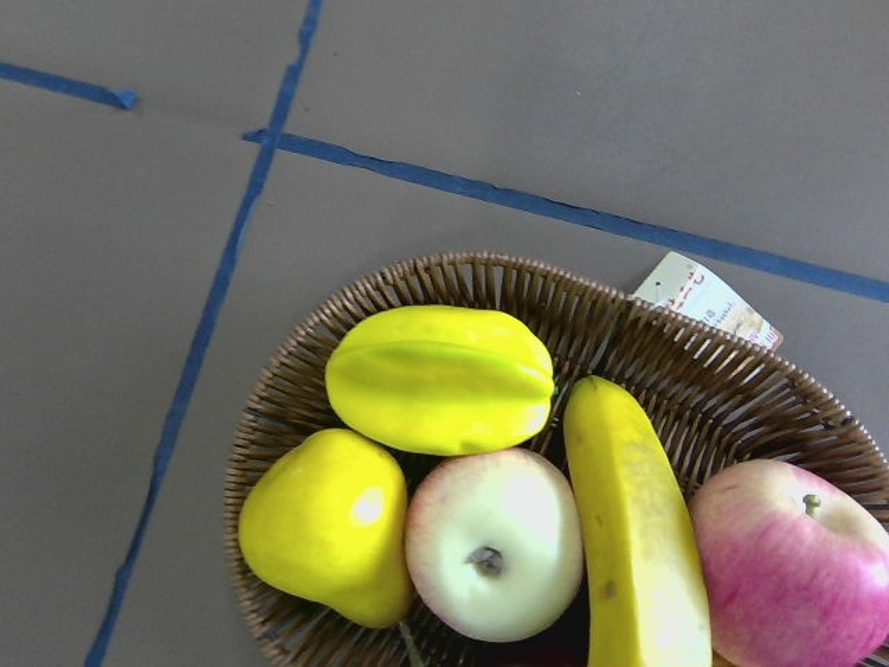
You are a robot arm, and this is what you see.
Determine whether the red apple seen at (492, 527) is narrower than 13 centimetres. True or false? True.
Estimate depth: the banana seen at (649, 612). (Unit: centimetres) 22.6 centimetres.
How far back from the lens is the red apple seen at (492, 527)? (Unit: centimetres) 25.4 centimetres.
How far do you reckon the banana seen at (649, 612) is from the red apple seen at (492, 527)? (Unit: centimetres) 6.4 centimetres.
